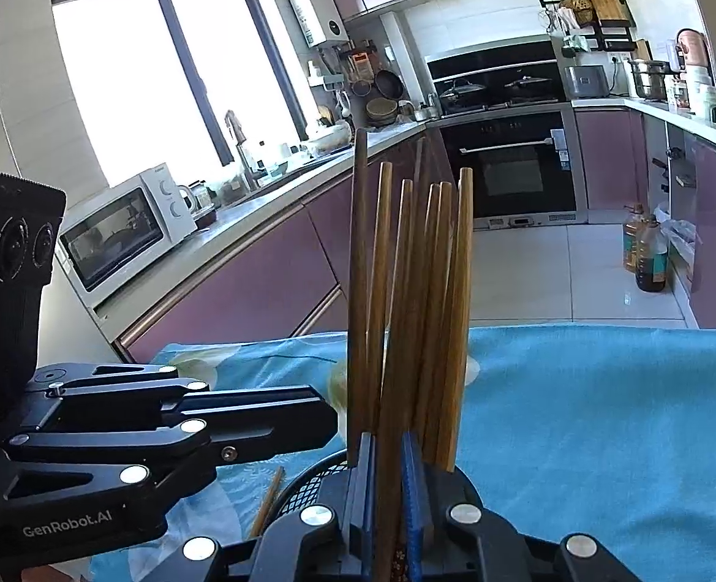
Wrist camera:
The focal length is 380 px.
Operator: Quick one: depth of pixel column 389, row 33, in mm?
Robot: 2292 millimetres
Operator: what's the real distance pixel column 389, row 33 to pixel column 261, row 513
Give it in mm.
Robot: 2935 millimetres
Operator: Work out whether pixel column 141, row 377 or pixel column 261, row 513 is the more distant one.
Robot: pixel column 261, row 513
